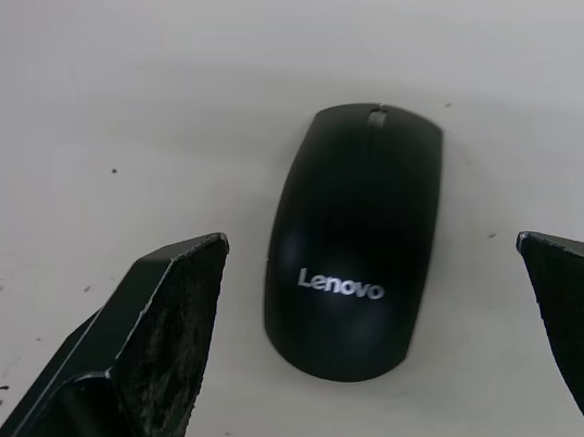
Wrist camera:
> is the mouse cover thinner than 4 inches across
yep
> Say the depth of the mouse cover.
5.2 inches
